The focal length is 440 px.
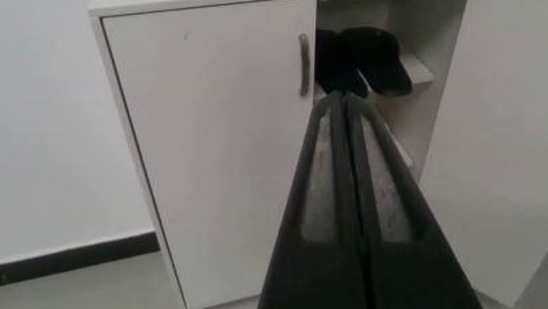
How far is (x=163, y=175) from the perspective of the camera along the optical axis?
1.930ft

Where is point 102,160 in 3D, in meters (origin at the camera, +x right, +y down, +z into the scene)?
(-0.329, 0.010, 0.881)

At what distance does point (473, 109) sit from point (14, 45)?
2.316 feet

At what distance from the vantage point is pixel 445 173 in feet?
2.411

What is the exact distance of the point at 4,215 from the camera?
917mm

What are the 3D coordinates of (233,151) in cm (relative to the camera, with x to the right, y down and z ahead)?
(-5.4, -0.5, 59.6)

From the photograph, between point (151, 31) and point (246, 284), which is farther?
point (246, 284)

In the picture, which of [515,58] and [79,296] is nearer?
[515,58]

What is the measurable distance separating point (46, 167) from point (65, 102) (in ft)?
0.509

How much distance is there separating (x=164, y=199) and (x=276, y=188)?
0.528 ft

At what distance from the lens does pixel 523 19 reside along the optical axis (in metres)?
0.519

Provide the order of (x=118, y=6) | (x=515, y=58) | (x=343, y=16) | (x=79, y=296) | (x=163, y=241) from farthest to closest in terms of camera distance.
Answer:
1. (x=79, y=296)
2. (x=343, y=16)
3. (x=163, y=241)
4. (x=515, y=58)
5. (x=118, y=6)

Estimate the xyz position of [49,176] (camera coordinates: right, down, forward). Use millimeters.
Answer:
(-428, 41, 879)

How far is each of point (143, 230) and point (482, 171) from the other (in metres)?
0.732

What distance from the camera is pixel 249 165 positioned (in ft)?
2.046

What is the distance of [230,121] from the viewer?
563 mm

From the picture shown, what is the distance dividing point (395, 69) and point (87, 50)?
1.631 ft

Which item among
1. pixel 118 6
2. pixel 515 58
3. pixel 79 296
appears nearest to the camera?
pixel 118 6

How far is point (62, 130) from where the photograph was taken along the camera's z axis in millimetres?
819

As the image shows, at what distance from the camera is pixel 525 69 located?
1.808 feet

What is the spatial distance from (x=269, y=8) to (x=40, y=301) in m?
0.868

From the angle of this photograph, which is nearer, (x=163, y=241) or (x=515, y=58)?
(x=515, y=58)

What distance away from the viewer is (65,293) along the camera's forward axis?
101.7cm
